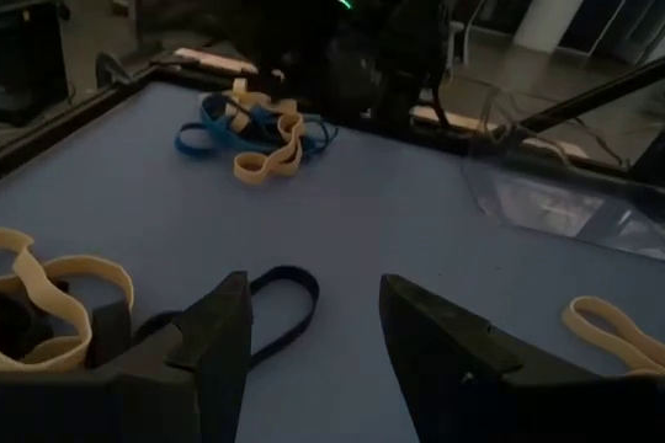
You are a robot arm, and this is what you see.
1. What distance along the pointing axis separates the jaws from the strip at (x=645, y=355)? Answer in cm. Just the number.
17.0
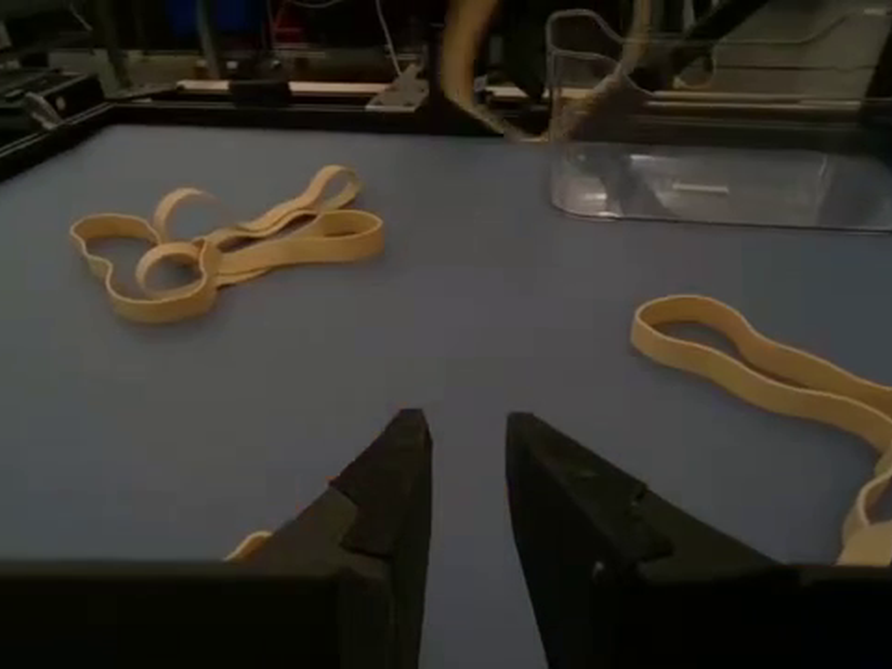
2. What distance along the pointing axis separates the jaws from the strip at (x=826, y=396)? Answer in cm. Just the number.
12.7
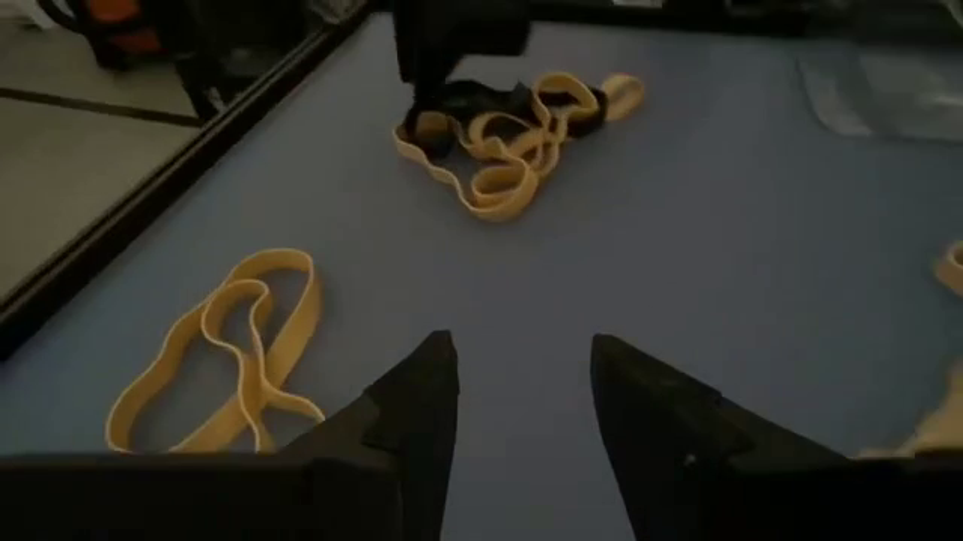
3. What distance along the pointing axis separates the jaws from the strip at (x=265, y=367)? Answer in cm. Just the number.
12.4
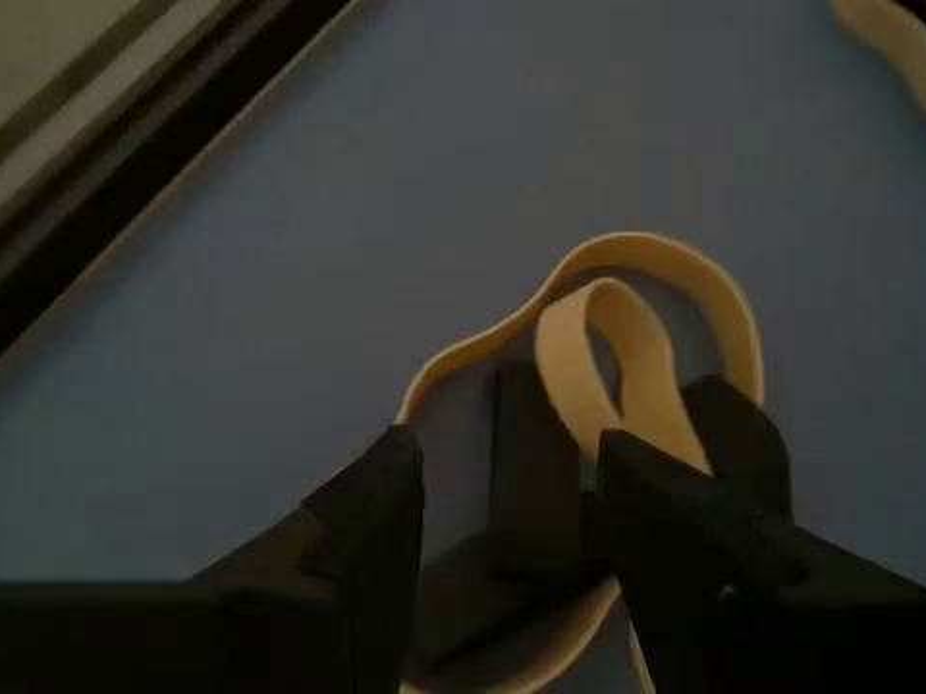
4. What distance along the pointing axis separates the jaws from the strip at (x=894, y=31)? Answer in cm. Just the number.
13.6
